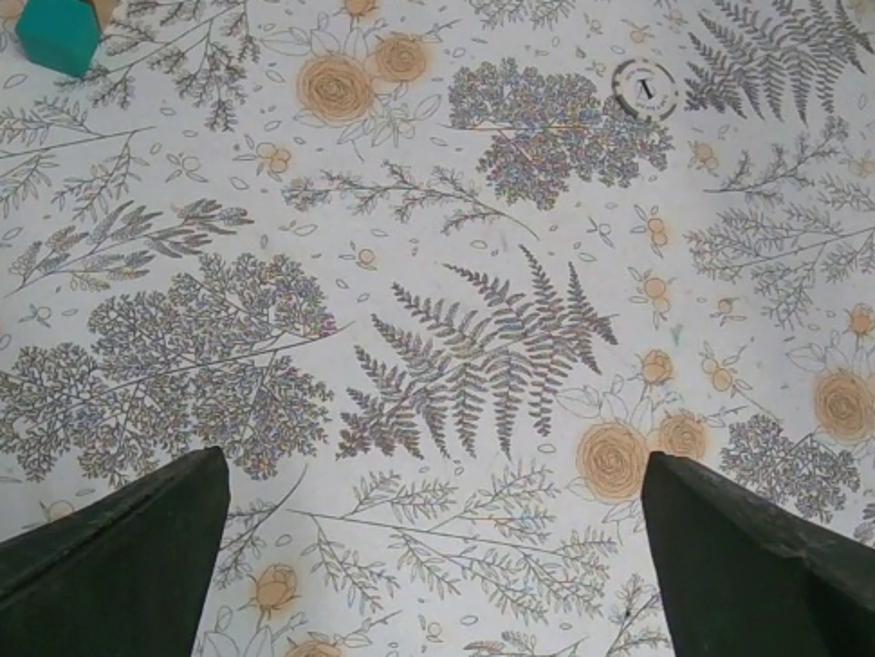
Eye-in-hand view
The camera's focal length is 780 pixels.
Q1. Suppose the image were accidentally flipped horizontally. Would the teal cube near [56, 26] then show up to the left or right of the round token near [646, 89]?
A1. right

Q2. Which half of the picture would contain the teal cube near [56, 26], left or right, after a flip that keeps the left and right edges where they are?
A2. left

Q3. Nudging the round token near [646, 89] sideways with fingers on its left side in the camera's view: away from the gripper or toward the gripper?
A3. away from the gripper

